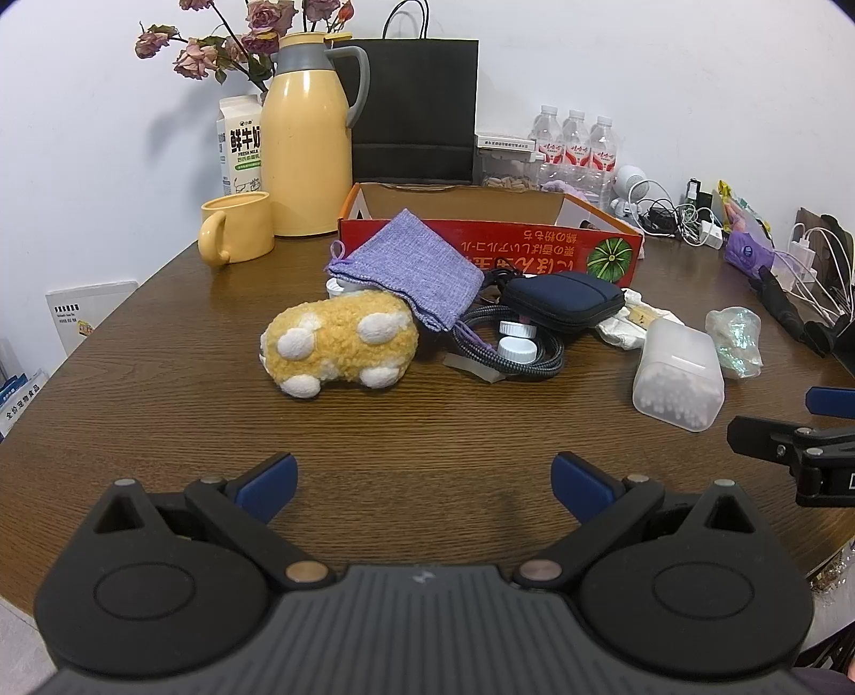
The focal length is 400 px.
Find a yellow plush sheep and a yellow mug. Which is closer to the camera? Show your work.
Yellow plush sheep: at (360, 336), depth ~ 23.1 cm
Yellow mug: at (235, 230), depth ~ 43.7 cm
Compare the depths: 23.1 < 43.7
Closer: yellow plush sheep
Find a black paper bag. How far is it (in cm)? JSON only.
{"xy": [414, 131], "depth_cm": 60.6}
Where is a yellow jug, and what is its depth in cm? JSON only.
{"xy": [307, 119], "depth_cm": 45.3}
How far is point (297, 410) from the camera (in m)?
0.24
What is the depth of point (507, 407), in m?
0.25
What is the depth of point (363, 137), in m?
0.61
